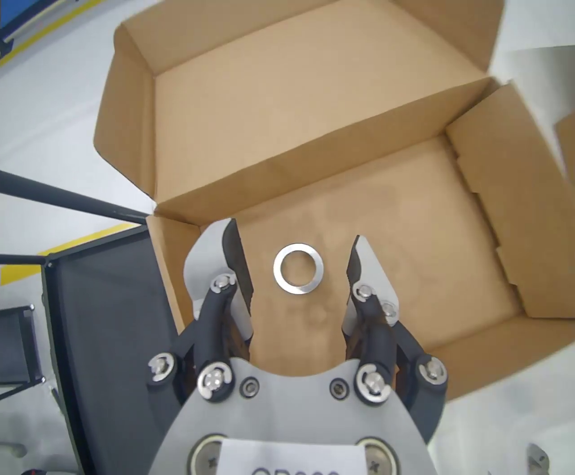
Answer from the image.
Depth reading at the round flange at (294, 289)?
Roughly 22.1 centimetres from the viewpoint.
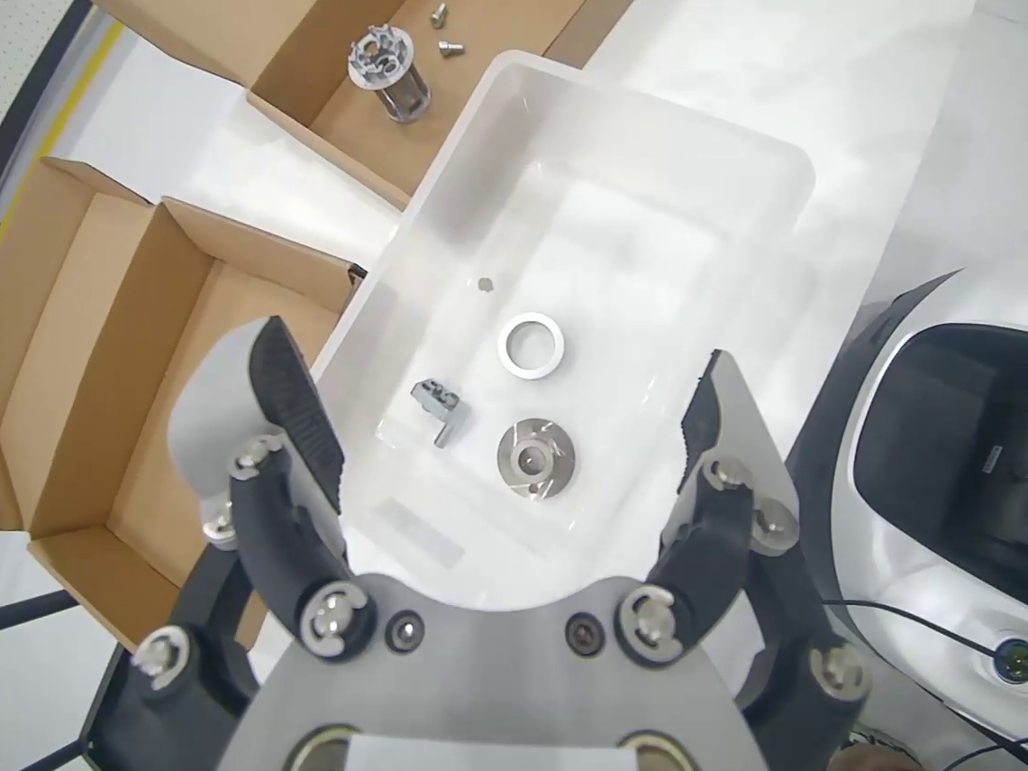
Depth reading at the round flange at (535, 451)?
Roughly 30.3 centimetres from the viewpoint.
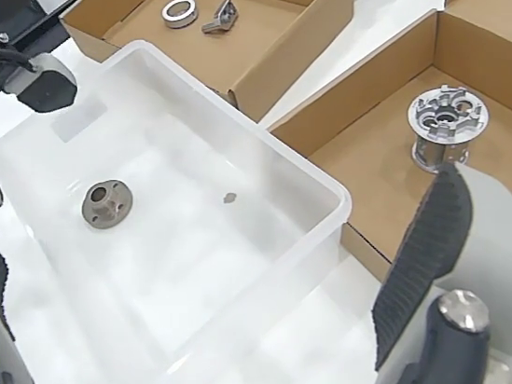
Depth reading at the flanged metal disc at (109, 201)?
Roughly 44.7 centimetres from the viewpoint.
